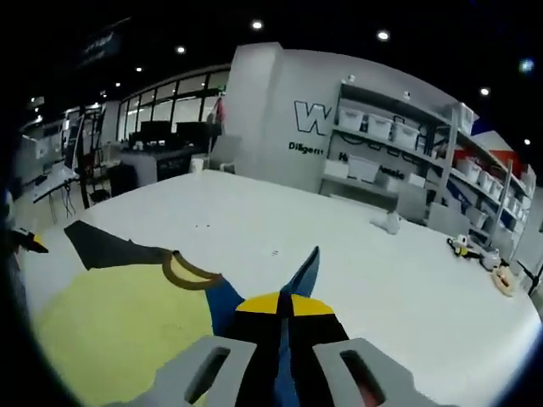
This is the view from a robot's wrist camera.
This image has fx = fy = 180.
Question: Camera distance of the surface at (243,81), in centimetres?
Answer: Its depth is about 209.5 cm.

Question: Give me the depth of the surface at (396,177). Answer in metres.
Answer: About 2.156 m from the camera.

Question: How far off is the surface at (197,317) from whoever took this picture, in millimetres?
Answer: Approximately 217 mm.

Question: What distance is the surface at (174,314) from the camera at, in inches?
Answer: About 8.2 in from the camera.

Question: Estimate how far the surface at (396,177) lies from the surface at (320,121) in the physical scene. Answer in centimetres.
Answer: Straight line: 134.7 cm.

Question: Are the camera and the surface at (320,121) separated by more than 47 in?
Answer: yes

